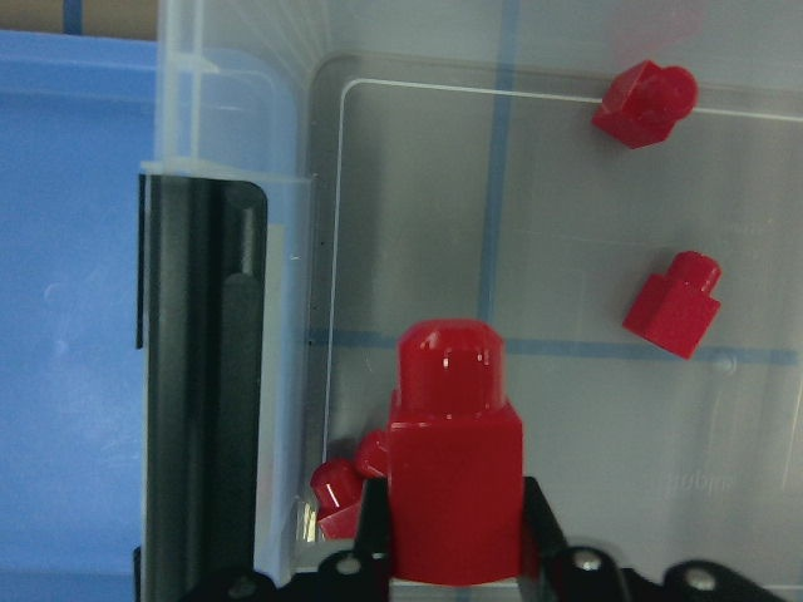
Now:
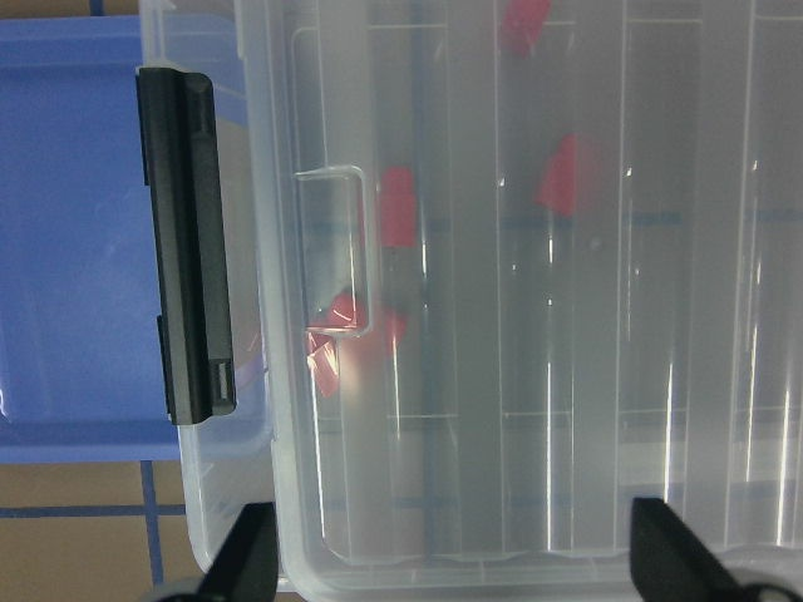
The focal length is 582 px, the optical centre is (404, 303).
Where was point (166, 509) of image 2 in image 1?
out of view
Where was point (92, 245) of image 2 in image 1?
[36, 339]
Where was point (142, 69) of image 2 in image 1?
[160, 177]
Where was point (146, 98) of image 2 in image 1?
[158, 220]
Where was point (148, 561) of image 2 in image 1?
out of view
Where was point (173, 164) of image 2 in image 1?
[193, 328]
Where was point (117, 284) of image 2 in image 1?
[67, 393]
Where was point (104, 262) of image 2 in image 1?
[52, 363]
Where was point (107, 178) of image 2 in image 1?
[65, 251]
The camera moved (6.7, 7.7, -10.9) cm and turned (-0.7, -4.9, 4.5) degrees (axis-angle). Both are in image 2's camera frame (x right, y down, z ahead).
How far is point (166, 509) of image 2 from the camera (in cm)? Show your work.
In image 1: out of view, so can't triangulate
Depth ≈ 49.9 cm
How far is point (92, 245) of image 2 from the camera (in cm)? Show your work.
In image 1: (36, 339)
Lens distortion: small
Without the rotation = (36, 339) rotated by (0.7, 4.9, -4.5) degrees = (106, 356)
Shift in y = 356 − 245 = 111 px
Pixels from centre = 356 − 303 = 53 px
Depth = (focal length × move down − pixels from centre × move ahead) / shift = (582 × 7.7 − 53 × (-10.9)) / 111 = (4481.4 − (-577.7)) / 111 = 5059.1 / 111 = 45.6 cm
